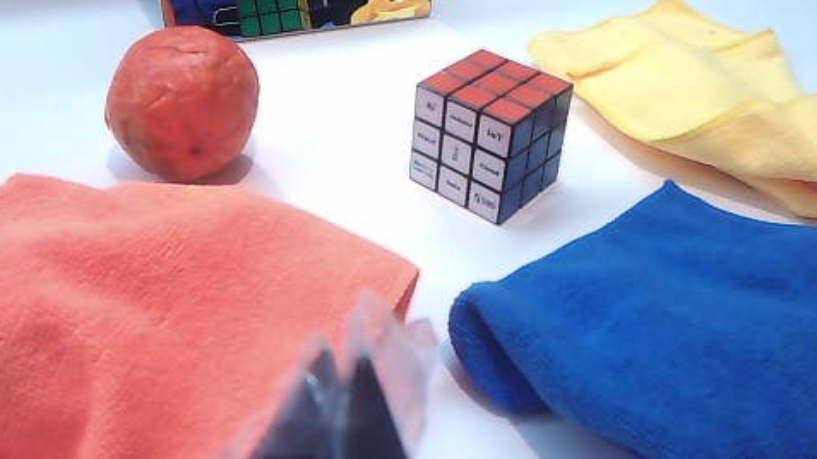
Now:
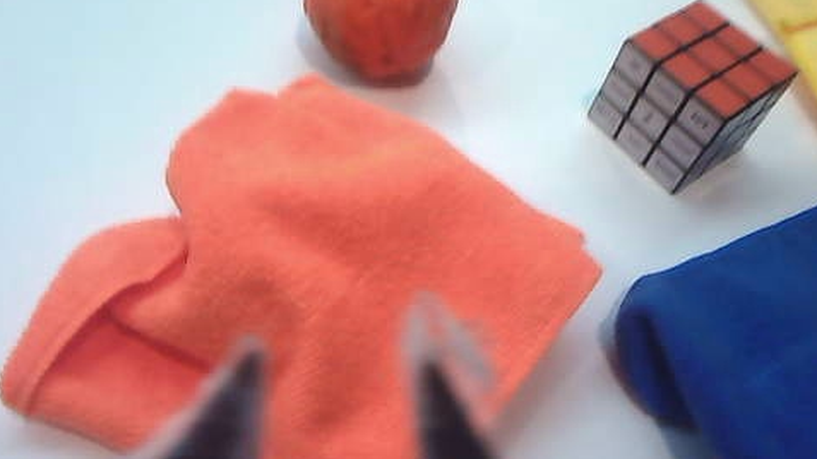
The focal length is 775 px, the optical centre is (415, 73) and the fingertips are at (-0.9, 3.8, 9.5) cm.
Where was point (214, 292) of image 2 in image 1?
out of view
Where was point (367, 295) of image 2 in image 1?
[172, 334]
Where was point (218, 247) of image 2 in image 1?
out of view
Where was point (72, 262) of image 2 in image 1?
out of view
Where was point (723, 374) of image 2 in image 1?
[557, 340]
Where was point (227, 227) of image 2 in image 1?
[3, 278]
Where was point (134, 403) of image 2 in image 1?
out of view
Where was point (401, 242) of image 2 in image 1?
[205, 276]
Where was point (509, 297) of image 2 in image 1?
[327, 309]
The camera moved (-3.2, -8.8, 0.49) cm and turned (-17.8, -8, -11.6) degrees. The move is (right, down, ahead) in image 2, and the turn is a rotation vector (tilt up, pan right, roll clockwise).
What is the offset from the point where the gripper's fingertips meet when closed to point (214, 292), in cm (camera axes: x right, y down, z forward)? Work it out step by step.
Match in image 1: out of view, so can't triangulate
Depth ≈ 24.8 cm
Right of the camera = (x - centre x) · depth / focal length = (214 - 415) · 24.8 / 775 = -6.4 cm
Down from the camera = (y - centre y) · depth / focal length = (292 - 73) · 24.8 / 775 = 7.0 cm
From the fingertips = (right, down, depth) - fingertips = (-6.4, 7.0, 24.8) - (-0.9, 3.8, 9.5) = (-5.5, 3.2, 15.3) cm
Between the fingers? no
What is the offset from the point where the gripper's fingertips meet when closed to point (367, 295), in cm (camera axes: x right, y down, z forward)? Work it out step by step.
Match in image 1: (172, 334)
Lens distortion: small
Without the rotation = (172, 334) rotated by (17.8, 8, 11.6) degrees = (274, 42)
Parallax in y = 42 - 295 = -253 px
Pixels from centre = 42 - 73 = -31 px
Depth = (focal length · move down - pixels from centre · move ahead) / parallax = (775 · (-8.8) - (-31) · 0.49) / (-253) = (-6820 - (-15.19)) / (-253) = -6804.81 / (-253) = 26.9 cm
Right of the camera = (x - centre x) · depth / focal length = (367 - 415) · 26.9 / 775 = -1.7 cm
Down from the camera = (y - centre y) · depth / focal length = (295 - 73) · 26.9 / 775 = 7.7 cm
From the fingertips = (right, down, depth) - fingertips = (-1.7, 7.7, 26.9) - (-0.9, 3.8, 9.5) = (-0.8, 3.9, 17.4) cm
Between the fingers? no
